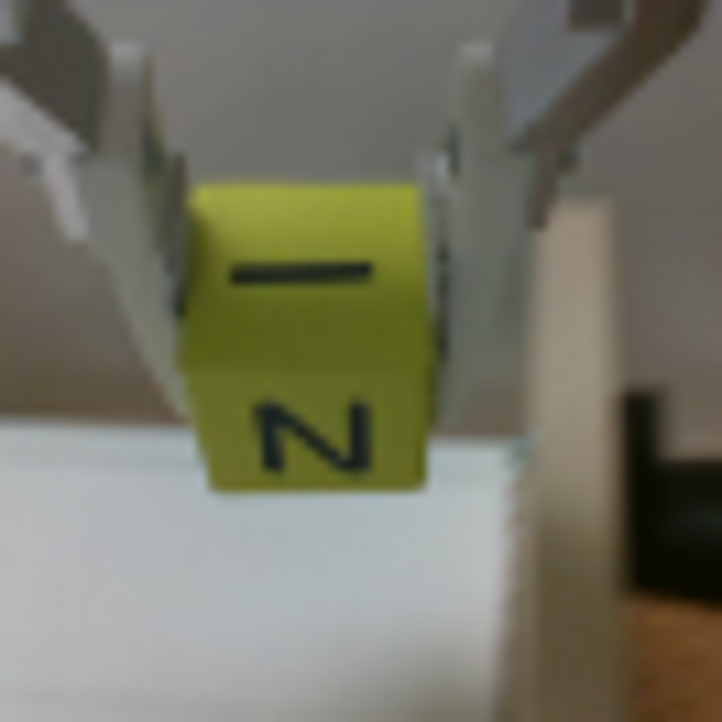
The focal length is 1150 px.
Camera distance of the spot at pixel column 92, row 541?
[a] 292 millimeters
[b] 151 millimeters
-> [a] 292 millimeters
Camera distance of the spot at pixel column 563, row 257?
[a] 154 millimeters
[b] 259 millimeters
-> [b] 259 millimeters
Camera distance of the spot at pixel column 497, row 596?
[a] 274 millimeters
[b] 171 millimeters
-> [a] 274 millimeters
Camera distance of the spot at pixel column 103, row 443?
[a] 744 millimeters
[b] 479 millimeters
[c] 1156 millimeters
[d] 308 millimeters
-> [d] 308 millimeters
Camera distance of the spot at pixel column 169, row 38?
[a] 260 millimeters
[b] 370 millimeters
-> [b] 370 millimeters
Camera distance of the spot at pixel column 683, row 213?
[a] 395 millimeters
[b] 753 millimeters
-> [a] 395 millimeters
